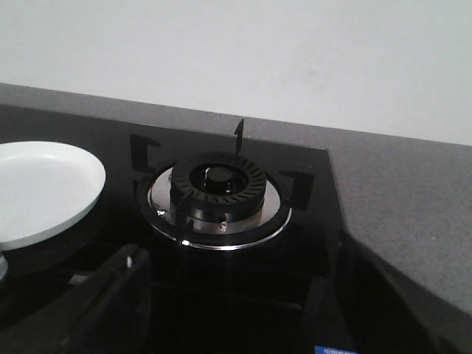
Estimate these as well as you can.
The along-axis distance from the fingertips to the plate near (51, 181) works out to 12 in.
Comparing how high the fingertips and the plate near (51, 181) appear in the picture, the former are lower.
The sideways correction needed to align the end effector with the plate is 8 in to the left.
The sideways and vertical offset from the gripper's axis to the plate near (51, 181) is 8 in to the left and 4 in down.
